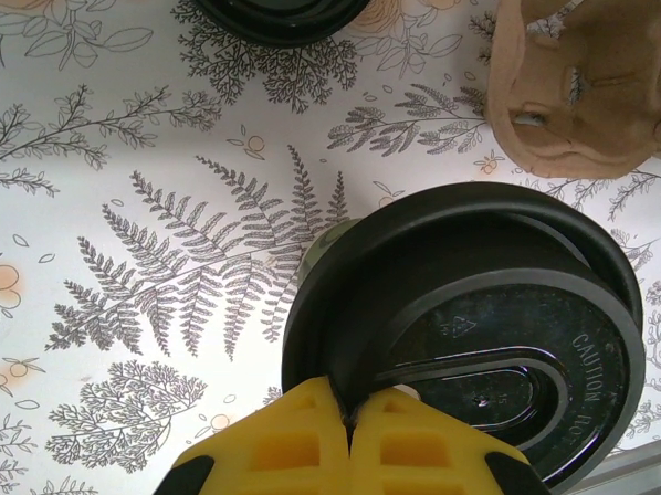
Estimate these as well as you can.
Please determine how far apart point [336, 21] and point [628, 230] are. [inches] Digits only.
9.1

Please determine how far apart point [145, 269] and point [220, 262] are. [inches] Digits only.
1.4

Please determine how far apart point [344, 335] and point [198, 347] are. [inches] Digits only.
6.0

What distance separates point [344, 335] from the camera, in inches? Digits only.
3.4

